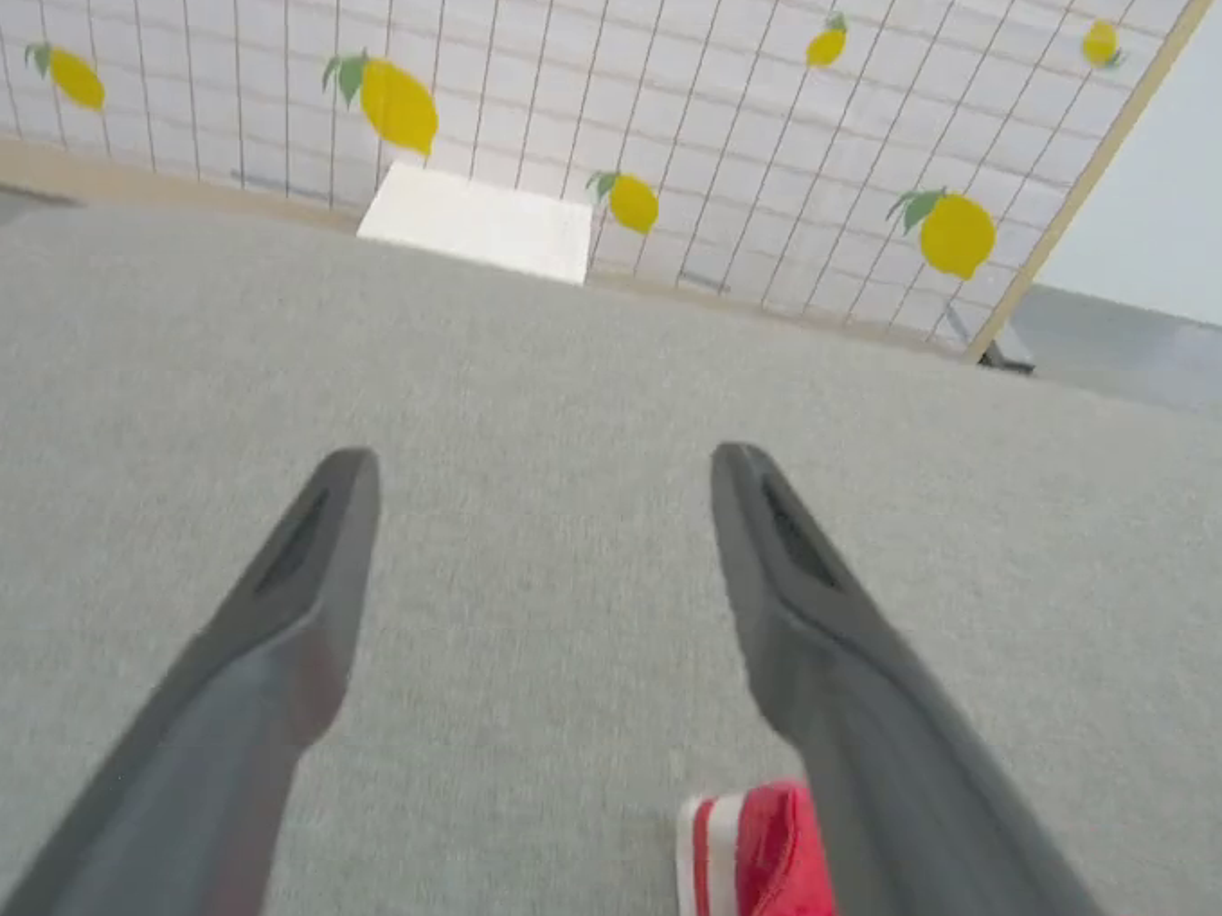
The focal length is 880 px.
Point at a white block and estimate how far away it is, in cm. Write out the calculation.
Pixel: (486, 224)
Edge pixels: (374, 198), (586, 244)
Size in pixels = √((586 - 374)² + (244 - 198)²) = 217 px
Real size ≈ 21.8 cm
Distance from the camera = focal length · real size / size in pixels = 880 · 21.8 / 217 = 88.4 cm
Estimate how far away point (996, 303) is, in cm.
95.8
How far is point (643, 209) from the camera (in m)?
0.938
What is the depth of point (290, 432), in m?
0.328
